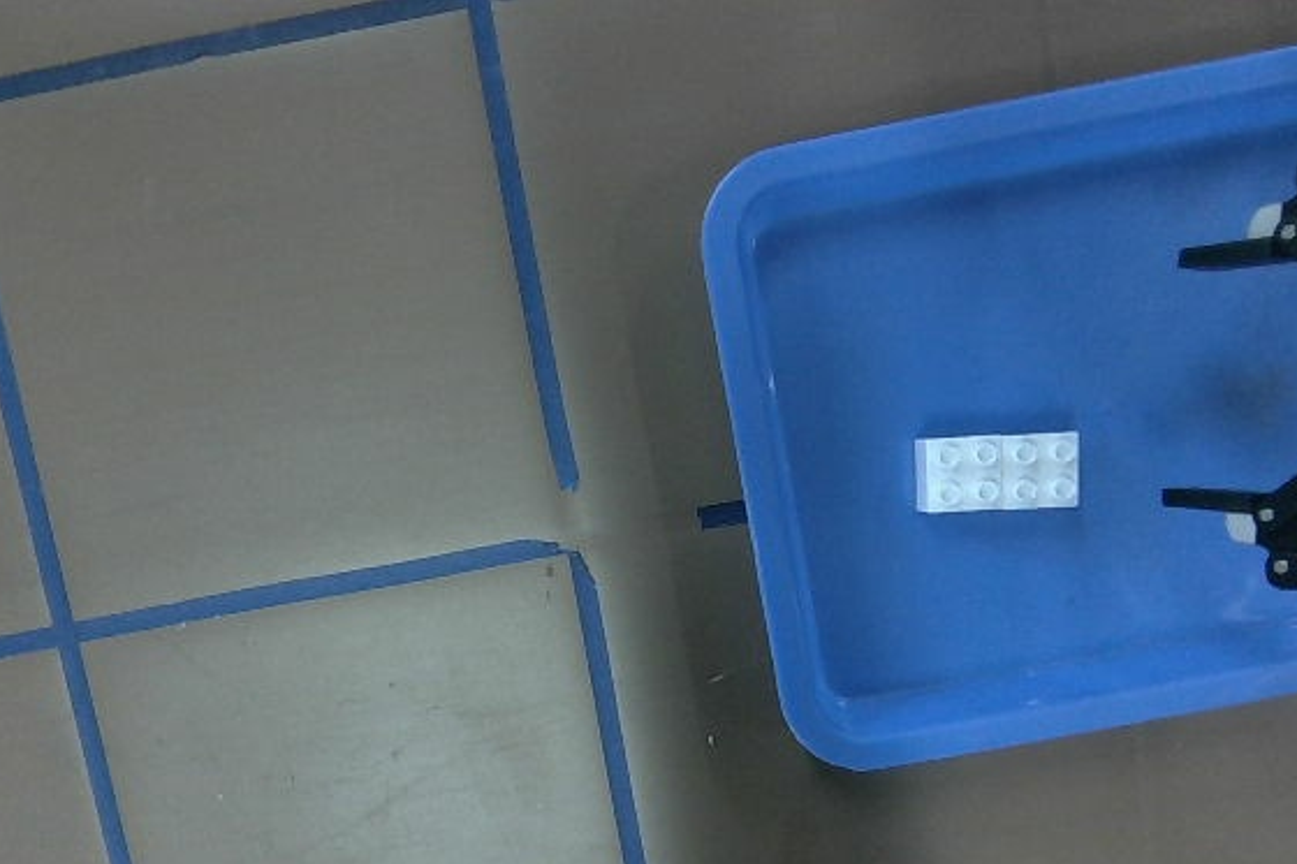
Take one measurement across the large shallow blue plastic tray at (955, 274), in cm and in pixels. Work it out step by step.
Physical span ≈ 26.2 cm
Edge pixels: (1009, 103), (1119, 723)
Apparent span = √((1119 − 1009)² + (723 − 103)²) = 630 px
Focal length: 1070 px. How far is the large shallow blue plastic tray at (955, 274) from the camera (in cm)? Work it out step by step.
Depth = focal length × physical span / apparent span = 1070 × 26.2 / 630 = 44.5 cm
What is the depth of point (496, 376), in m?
0.479
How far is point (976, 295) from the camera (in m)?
0.470
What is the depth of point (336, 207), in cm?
47.1
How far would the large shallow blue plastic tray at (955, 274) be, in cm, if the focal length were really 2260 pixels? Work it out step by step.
Depth = focal length × physical span / apparent span = 2260 × 26.2 / 630 = 94.0 cm
